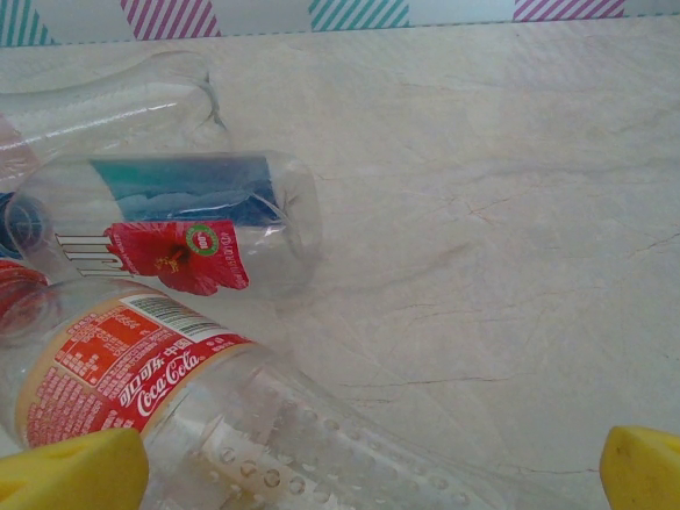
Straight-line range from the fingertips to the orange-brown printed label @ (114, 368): 74 mm.
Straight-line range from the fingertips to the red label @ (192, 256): 116 mm.
